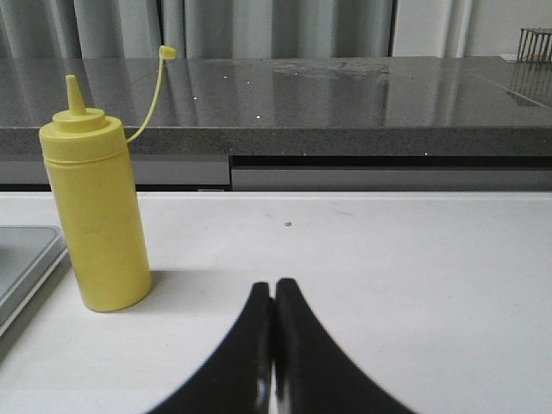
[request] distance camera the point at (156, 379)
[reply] 31.7 cm.
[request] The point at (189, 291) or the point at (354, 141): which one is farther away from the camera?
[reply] The point at (354, 141).
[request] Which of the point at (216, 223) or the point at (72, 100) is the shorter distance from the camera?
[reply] The point at (72, 100).
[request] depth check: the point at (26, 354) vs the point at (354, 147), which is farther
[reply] The point at (354, 147).
